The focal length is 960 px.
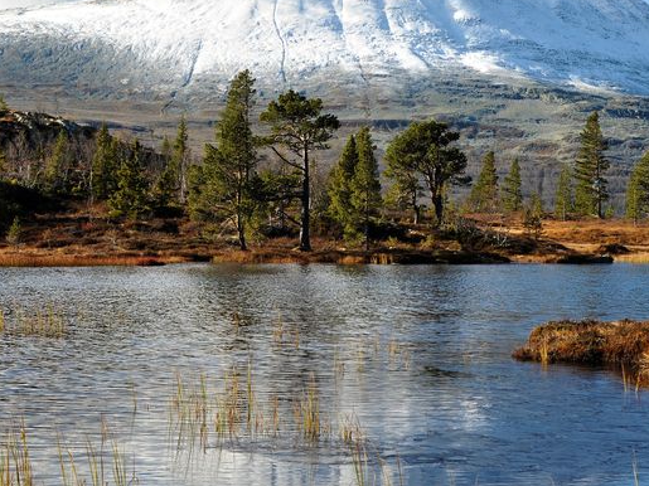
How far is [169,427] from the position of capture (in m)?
20.2

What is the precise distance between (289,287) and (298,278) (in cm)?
713

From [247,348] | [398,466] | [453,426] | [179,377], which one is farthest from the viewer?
[247,348]

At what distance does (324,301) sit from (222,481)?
104 feet

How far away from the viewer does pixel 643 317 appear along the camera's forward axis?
40559mm

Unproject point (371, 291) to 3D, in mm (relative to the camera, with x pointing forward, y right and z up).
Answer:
(54234, 2637, -2725)

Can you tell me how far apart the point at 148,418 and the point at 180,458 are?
11.4 feet

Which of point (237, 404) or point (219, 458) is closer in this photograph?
point (219, 458)

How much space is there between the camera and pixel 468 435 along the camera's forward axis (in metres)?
19.9

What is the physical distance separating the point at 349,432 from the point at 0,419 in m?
7.41

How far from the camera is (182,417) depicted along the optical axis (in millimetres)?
21018

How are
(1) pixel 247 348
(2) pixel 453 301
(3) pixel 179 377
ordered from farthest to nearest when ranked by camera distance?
(2) pixel 453 301 > (1) pixel 247 348 > (3) pixel 179 377

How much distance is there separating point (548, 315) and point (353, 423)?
2327 cm

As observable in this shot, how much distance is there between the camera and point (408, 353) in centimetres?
3125

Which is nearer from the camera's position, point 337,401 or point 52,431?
point 52,431

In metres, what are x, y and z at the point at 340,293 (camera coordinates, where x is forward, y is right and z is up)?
(52.21, 0.89, -2.76)

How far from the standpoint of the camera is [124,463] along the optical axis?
17193 mm

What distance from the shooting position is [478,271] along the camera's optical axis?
238 ft

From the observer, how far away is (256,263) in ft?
263

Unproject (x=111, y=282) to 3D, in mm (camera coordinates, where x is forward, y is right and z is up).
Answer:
(58901, -13038, -2413)

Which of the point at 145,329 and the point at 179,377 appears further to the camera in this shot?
the point at 145,329

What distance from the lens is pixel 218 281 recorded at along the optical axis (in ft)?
197

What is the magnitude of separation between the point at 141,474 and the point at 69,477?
1178 mm
